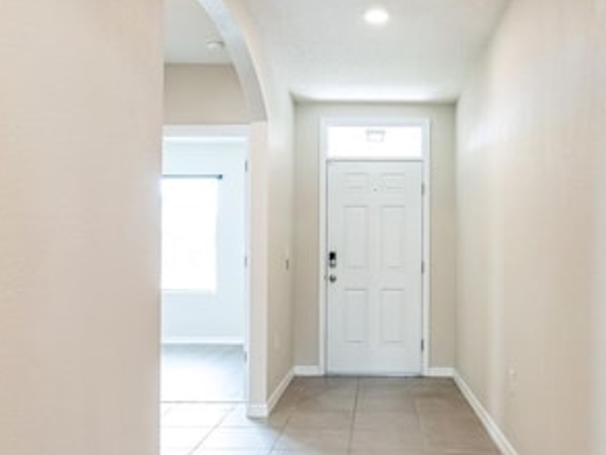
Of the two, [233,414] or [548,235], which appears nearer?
[548,235]

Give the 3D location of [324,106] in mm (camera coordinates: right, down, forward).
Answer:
(228, -1074, 5258)

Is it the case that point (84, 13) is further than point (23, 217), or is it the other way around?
point (84, 13)

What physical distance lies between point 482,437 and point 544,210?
168 centimetres

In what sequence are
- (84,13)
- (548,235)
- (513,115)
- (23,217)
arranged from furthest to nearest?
(513,115) → (548,235) → (84,13) → (23,217)

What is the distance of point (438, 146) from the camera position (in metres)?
5.13

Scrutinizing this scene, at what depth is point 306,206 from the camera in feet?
17.4

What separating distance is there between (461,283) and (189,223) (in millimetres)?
3903

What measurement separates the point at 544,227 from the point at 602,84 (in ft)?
2.44

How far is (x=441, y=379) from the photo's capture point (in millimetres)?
4946

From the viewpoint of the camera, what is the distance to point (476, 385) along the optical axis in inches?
156

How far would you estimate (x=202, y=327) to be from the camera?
290 inches

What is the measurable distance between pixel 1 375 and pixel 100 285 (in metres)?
0.44

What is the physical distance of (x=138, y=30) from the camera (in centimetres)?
184

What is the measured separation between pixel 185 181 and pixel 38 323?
20.4 ft

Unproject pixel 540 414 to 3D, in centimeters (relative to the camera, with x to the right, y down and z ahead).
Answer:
(104, 82, 239)

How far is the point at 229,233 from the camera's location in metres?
7.37

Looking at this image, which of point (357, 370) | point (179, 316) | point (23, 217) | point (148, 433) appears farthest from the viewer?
point (179, 316)

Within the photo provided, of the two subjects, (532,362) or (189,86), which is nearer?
(532,362)

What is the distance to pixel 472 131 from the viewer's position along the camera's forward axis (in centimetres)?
417

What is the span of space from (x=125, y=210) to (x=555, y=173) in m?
1.60

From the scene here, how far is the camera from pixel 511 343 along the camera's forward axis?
2941mm

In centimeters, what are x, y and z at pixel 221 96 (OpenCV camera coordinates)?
(-59, -98, 452)
